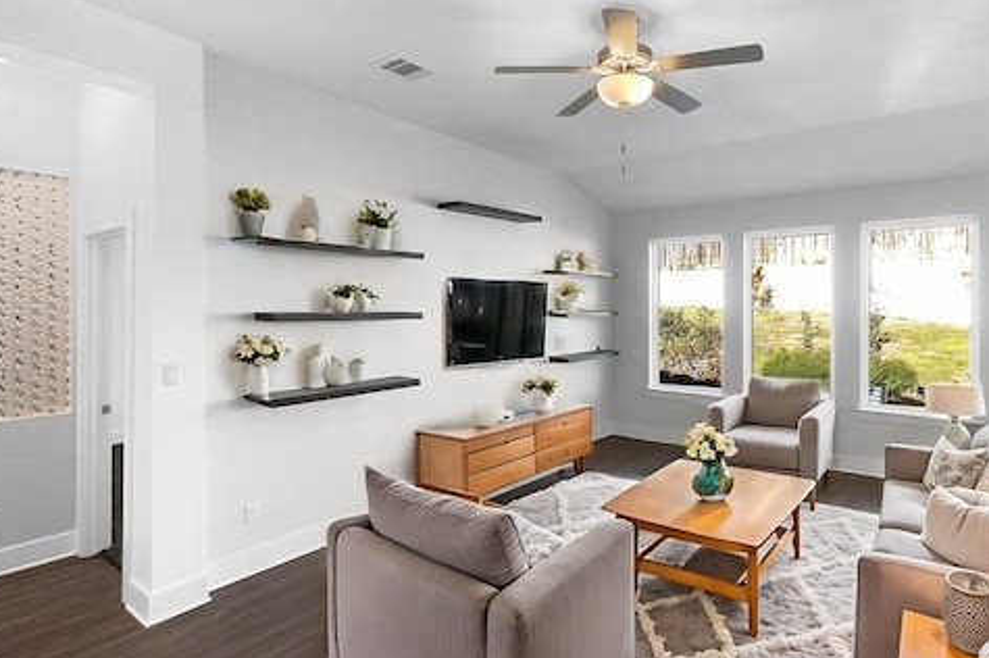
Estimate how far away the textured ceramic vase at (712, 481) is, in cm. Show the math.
Edges: (692, 481), (734, 481)
Real size ≈ 24.0 cm
Apparent size = 734 - 692 = 42 px
Focal length ≈ 570 px
Distance = focal length · real size / apparent size = 570 · 24.0 / 42 = 325.7 cm
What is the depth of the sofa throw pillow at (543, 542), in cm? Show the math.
Edges: (512, 511), (533, 566)
Real size ≈ 20.6 cm
Apparent size = √((533 - 512)² + (566 - 511)²) = 59 px
Distance = focal length · real size / apparent size = 570 · 20.6 / 59 = 199.0 cm
